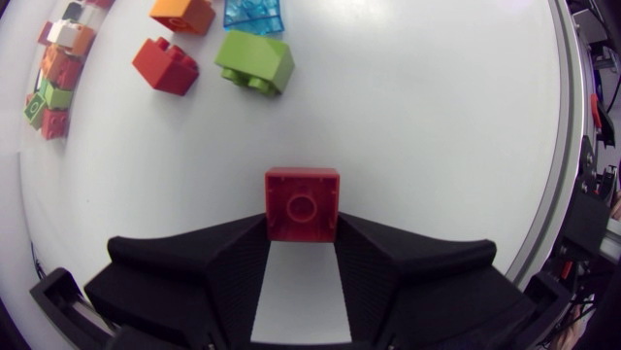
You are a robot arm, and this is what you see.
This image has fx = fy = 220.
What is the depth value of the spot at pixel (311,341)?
0.140 m
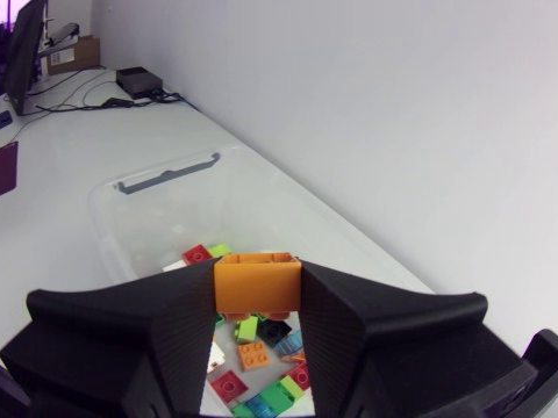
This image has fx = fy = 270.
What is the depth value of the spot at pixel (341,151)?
0.495 m
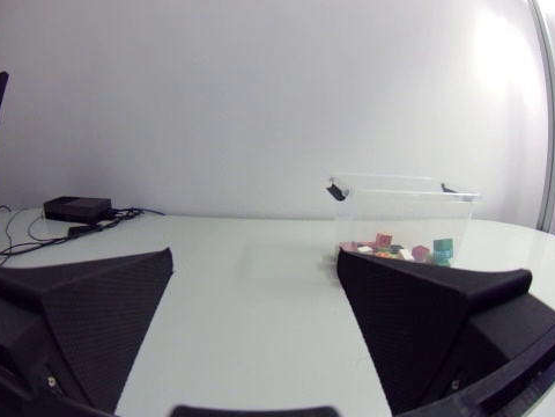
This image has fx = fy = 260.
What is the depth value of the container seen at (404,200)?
0.373 m
